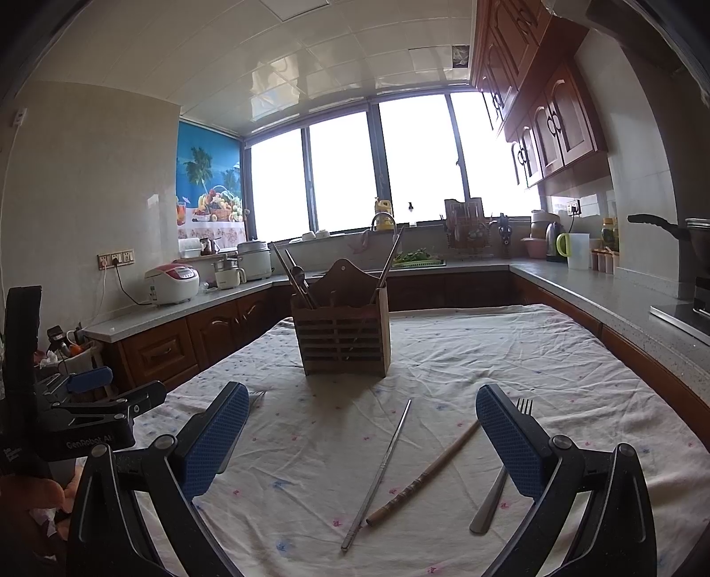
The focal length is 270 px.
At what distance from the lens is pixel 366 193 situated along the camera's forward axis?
7.038 feet

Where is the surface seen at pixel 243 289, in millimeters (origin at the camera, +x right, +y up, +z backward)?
(-674, 86, -1469)

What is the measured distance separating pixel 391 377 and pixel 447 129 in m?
2.19

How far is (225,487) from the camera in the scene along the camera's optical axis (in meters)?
0.20

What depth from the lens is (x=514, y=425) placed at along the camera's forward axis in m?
0.07

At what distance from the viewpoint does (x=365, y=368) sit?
0.42 meters

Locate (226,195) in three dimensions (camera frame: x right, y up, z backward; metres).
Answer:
(-1.221, 0.999, -2.137)

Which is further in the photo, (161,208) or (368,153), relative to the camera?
(368,153)

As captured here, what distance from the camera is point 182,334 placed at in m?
1.02

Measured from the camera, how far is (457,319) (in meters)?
0.65

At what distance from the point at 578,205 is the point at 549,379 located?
153.1 centimetres

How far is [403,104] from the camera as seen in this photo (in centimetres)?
185.7

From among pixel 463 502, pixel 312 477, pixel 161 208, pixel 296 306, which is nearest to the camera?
pixel 463 502

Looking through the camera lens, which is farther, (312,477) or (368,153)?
(368,153)

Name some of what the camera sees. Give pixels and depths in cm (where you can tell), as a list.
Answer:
- pan (684, 231)
- tropical fruit poster (209, 195): 192.6 cm

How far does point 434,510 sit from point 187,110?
100.44 inches

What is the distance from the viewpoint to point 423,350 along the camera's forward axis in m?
0.49

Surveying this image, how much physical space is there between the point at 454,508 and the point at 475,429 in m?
0.11
